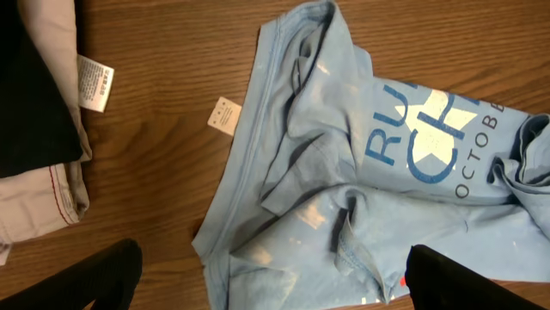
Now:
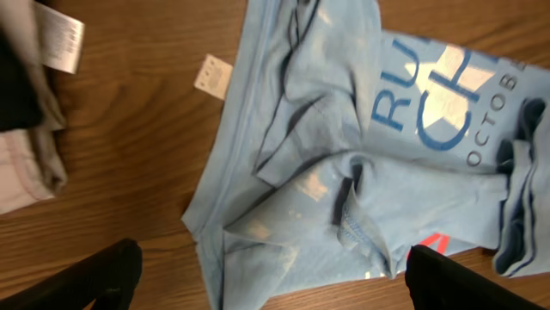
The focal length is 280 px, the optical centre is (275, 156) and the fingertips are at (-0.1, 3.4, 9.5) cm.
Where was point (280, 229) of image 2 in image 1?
[281, 255]
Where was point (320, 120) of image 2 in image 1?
[319, 156]
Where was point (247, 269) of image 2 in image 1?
[250, 293]
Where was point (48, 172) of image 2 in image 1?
[76, 199]
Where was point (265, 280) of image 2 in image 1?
[267, 303]
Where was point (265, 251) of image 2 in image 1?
[268, 276]
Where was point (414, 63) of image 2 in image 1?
[403, 105]
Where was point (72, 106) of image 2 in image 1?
[99, 140]
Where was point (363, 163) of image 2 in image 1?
[357, 196]
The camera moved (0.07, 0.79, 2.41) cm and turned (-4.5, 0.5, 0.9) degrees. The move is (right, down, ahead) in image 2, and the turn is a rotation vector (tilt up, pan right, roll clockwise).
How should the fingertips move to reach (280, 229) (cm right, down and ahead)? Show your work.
Match in image 1: (281, 255)
Lens distortion: small
Corrected for the turn = (281, 255) rotated by (4.5, -0.5, -0.9) degrees = (280, 231)
Shift in y = 231 - 229 = 2 px, too small to triangulate
Estimated depth: about 22.0 cm
Right of the camera = (x - centre x) * depth / focal length = (280 - 275) * 22.0 / 280 = 0.4 cm
Down from the camera = (y - centre y) * depth / focal length = (229 - 156) * 22.0 / 280 = 5.7 cm
Offset = (right, down, depth) - fingertips = (0.4, 5.7, 22.0) - (-0.1, 3.4, 9.5) = (0.5, 2.3, 12.5) cm
Between the fingers? no
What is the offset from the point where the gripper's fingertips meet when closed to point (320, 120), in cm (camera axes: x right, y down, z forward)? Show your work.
Match in image 1: (319, 156)
Lens distortion: small
Corrected for the turn = (319, 156) rotated by (4.5, -0.5, -0.9) degrees = (316, 133)
Shift in y = 133 - 120 = 13 px
Pixels from centre = 133 - 156 = -23 px
Depth = (focal length * move down - pixels from centre * move ahead) / shift = (280 * 0.79 - (-23) * 2.41) / 13 = (221.2 - (-55.43)) / 13 = 276.63 / 13 = 21.3 cm
Right of the camera = (x - centre x) * depth / focal length = (320 - 275) * 21.3 / 280 = 3.4 cm
Down from the camera = (y - centre y) * depth / focal length = (120 - 156) * 21.3 / 280 = -2.7 cm
Offset = (right, down, depth) - fingertips = (3.4, -2.7, 21.3) - (-0.1, 3.4, 9.5) = (3.5, -6.1, 11.8) cm
Between the fingers? no
